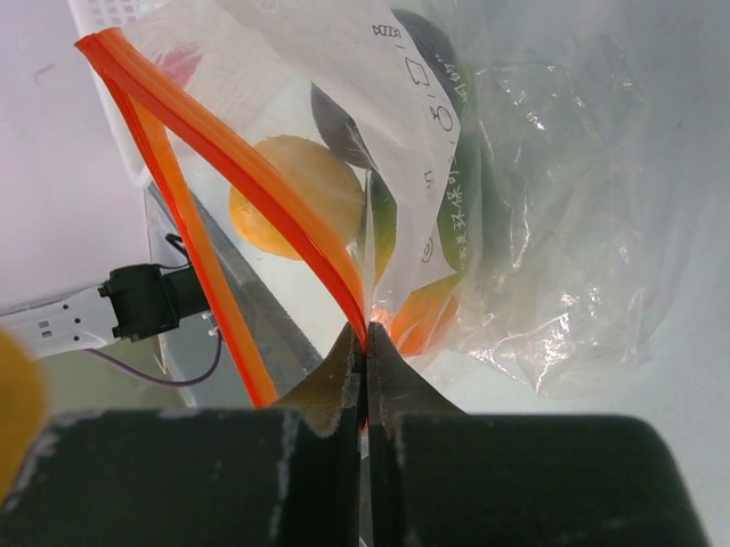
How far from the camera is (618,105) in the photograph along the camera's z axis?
0.19 meters

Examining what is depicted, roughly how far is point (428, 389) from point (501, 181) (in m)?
0.18

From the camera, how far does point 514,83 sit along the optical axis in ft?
0.74

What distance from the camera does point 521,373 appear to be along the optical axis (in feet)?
0.87

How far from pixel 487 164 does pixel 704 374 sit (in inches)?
5.47

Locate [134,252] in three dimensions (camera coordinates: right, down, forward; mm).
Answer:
(-453, -37, 866)

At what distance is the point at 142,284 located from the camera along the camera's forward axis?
0.52 metres

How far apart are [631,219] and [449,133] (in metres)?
0.09

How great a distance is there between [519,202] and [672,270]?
7.7cm

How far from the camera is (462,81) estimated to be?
0.790 feet

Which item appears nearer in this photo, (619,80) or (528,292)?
(619,80)

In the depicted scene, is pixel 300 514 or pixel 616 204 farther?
pixel 616 204

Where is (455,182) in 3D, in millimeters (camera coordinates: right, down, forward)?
(44, -47, 240)

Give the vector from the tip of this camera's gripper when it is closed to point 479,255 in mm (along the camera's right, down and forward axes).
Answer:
(61, -26, 107)

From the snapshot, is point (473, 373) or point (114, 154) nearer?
point (473, 373)

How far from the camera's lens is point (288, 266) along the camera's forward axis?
0.46m

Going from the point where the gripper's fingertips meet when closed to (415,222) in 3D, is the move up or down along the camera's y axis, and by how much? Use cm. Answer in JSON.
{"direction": "up", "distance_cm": 3.6}

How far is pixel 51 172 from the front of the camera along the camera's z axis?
27.10 inches

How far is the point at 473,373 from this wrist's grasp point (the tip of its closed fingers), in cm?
16.7

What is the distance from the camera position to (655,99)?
0.597 feet

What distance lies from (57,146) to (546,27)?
718 millimetres

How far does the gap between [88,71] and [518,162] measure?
660 mm

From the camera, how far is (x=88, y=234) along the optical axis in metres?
0.79

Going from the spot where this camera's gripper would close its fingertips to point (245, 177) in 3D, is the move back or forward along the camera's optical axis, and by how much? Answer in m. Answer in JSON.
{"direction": "back", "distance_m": 0.035}

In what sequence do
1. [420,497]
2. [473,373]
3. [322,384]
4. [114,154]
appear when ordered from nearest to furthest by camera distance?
[420,497]
[322,384]
[473,373]
[114,154]

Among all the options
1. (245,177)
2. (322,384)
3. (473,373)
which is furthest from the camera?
(473,373)

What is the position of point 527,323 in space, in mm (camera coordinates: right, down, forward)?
(86, 28, 252)
